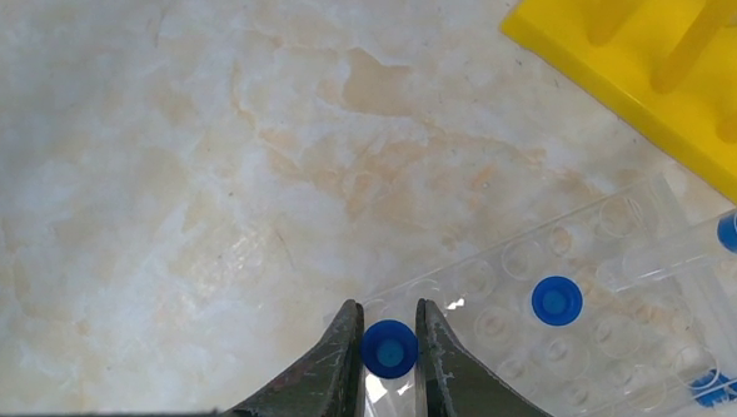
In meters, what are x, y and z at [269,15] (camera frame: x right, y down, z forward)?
(-0.047, -0.092, 0.268)

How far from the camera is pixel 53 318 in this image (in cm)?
25.9

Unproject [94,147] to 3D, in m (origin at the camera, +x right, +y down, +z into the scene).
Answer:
(-0.132, -0.029, 0.273)

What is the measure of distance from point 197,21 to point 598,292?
225 millimetres

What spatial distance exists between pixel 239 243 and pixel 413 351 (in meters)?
0.148

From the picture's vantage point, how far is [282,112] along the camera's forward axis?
0.842 ft

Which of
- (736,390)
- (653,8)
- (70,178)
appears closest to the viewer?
(736,390)

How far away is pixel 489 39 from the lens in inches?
9.59

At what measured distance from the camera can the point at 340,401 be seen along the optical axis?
0.269ft

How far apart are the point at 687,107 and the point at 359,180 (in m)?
0.137

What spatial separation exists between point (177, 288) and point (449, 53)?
0.534 feet

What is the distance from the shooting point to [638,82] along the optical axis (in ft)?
0.694

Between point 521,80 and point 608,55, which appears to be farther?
point 521,80

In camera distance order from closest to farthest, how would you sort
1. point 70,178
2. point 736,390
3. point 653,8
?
1. point 736,390
2. point 653,8
3. point 70,178

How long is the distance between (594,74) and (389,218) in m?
0.104

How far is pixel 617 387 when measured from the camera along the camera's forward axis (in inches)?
7.98

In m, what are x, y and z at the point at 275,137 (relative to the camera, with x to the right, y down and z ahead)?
(-0.042, -0.032, 0.255)

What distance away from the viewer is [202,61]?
0.886 ft

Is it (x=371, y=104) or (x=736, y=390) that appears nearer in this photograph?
(x=736, y=390)

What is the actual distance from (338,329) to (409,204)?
4.84 inches

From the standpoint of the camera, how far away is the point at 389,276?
9.10 inches

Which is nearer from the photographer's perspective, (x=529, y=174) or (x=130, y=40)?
(x=529, y=174)

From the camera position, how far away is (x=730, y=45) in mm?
207
